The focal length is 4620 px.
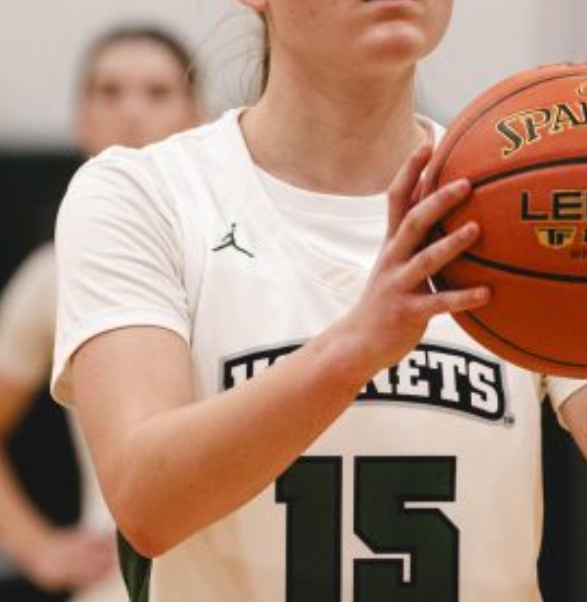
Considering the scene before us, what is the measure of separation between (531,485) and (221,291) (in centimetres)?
41

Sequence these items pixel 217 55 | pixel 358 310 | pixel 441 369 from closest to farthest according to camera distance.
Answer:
pixel 358 310 → pixel 441 369 → pixel 217 55

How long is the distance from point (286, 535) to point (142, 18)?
49.2ft

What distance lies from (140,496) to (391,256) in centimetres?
39

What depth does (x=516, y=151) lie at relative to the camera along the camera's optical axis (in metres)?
4.44

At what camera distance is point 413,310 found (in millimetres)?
4217

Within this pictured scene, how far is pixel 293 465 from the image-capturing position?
491 centimetres

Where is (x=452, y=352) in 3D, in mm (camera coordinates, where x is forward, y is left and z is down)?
(5070, -175, 56)

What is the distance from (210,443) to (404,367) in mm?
687

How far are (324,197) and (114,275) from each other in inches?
17.0

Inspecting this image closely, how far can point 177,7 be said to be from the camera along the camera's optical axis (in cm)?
1959

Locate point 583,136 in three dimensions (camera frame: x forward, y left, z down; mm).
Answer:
(4514, -284, -161)

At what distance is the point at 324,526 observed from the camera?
4.90 meters

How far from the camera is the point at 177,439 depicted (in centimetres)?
441

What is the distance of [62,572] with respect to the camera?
872 centimetres

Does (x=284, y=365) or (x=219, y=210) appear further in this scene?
(x=219, y=210)

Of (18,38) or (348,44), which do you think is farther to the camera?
(18,38)

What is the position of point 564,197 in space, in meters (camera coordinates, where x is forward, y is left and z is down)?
(4.43, -0.26, -0.10)

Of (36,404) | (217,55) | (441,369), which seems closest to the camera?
(441,369)

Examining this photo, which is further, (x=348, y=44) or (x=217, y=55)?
(x=217, y=55)

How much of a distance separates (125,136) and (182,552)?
4175 millimetres

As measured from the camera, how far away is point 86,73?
927 centimetres

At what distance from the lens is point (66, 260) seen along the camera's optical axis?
4.91 m
